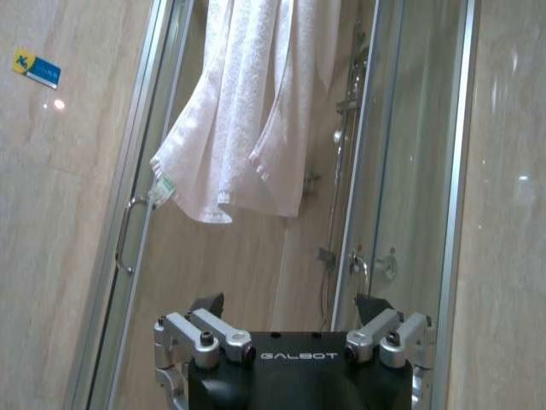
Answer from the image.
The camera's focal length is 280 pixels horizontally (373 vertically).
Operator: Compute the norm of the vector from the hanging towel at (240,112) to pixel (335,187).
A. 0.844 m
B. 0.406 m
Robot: A.
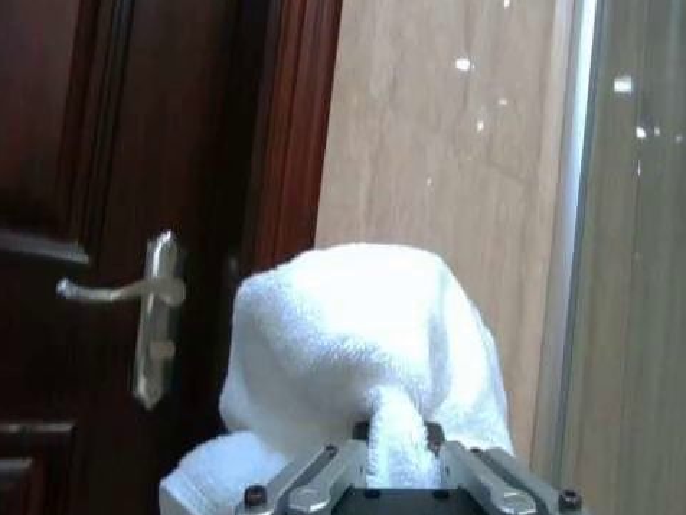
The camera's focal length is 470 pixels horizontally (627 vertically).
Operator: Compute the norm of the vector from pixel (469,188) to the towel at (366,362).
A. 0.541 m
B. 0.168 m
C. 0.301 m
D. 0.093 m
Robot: A.
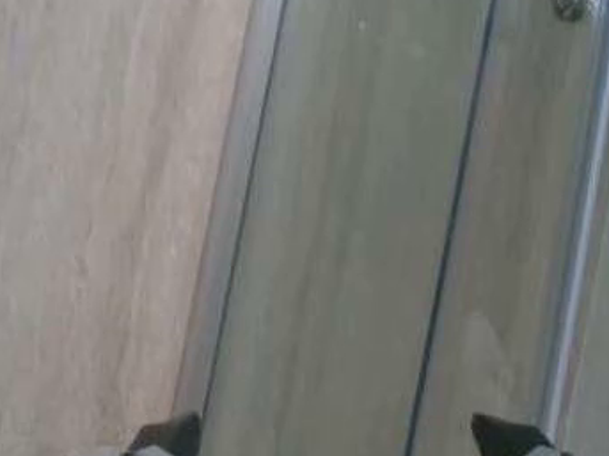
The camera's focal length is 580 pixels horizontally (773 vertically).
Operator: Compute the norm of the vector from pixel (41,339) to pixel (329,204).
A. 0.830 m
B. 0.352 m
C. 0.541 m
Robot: B.
